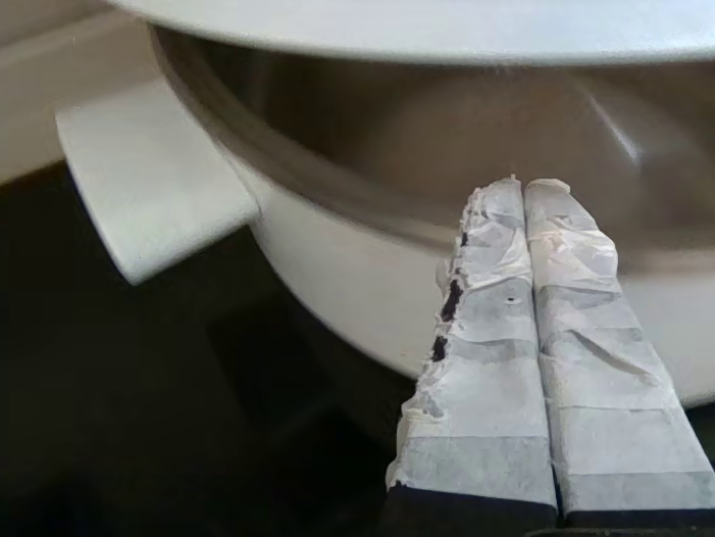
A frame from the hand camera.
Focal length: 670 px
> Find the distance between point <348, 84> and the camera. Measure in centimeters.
33 cm.
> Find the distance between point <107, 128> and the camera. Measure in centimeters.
22 cm.
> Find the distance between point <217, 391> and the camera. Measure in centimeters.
27 cm.
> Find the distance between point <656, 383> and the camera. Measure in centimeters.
8 cm.
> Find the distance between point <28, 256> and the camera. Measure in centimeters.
33 cm.
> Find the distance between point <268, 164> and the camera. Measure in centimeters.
18 cm.
